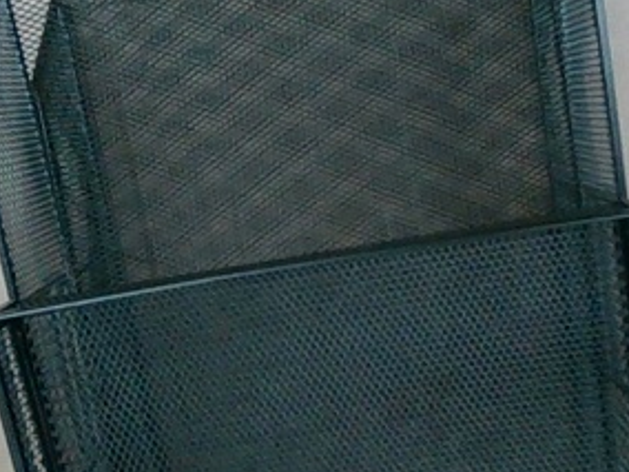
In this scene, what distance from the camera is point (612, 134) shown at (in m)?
0.321

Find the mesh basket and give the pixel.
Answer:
(337, 355)

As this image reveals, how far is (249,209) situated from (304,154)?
42mm

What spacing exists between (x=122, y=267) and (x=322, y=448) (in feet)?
0.480

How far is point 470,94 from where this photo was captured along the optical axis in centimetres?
44.2

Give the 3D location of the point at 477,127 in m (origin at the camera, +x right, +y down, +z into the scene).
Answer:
(0.085, -0.056, 0.445)

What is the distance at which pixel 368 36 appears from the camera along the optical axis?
440 millimetres

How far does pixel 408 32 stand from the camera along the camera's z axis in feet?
1.439

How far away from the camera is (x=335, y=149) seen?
45.0 centimetres

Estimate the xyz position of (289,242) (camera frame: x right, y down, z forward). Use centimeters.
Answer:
(-1.3, 0.4, 45.9)

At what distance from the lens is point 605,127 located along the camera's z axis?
32.7 cm

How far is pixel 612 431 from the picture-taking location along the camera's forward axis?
1.285ft

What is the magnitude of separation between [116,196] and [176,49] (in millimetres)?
83

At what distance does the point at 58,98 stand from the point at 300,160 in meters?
0.124

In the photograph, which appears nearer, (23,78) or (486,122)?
(23,78)

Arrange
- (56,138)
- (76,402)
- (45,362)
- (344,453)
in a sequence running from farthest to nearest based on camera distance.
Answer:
(344,453) > (56,138) > (76,402) > (45,362)

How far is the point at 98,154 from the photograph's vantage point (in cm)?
45.5

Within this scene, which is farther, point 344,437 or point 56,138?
point 344,437
